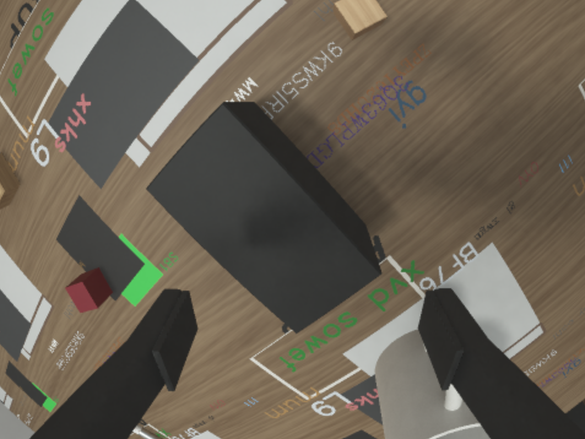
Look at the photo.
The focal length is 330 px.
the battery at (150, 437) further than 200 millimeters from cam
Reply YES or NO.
YES.
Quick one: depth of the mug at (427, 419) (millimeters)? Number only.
149
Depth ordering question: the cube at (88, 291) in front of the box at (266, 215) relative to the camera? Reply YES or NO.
NO.
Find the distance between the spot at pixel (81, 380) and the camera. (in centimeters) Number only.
28.2
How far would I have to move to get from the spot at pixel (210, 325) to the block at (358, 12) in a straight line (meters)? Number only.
0.222
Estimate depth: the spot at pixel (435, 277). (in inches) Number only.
8.1
